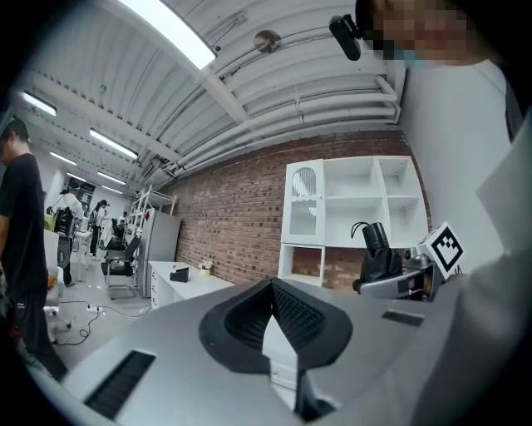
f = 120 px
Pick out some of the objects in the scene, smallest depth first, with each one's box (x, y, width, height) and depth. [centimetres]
1. white metal rack: [278, 156, 150, 130], 79.9 cm
2. white shelf cabinet: [282, 160, 43, 85], 83.7 cm
3. white shelf cabinet: [278, 243, 47, 44], 88.3 cm
4. white shelf cabinet: [323, 157, 59, 42], 92.4 cm
5. white shelf cabinet: [325, 196, 62, 52], 93.3 cm
6. black box: [170, 267, 19, 16], 99.6 cm
7. white desk: [149, 261, 84, 49], 117.3 cm
8. small potted flower: [199, 260, 14, 16], 136.9 cm
9. silver refrigerator: [137, 209, 44, 88], 167.9 cm

